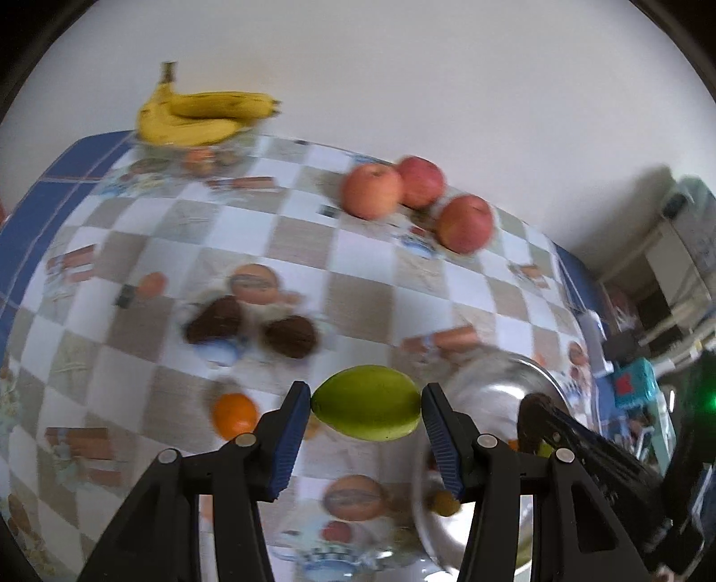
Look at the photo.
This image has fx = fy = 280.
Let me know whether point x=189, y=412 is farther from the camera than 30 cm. no
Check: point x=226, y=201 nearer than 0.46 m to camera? yes
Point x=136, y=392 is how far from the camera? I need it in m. Around 0.161 m.
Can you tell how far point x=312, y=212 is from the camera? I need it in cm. I'd estimate 29.6 cm.
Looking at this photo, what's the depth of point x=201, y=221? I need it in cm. Estimated at 24.7 cm.
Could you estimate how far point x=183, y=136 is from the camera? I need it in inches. Estimated at 9.0 in.
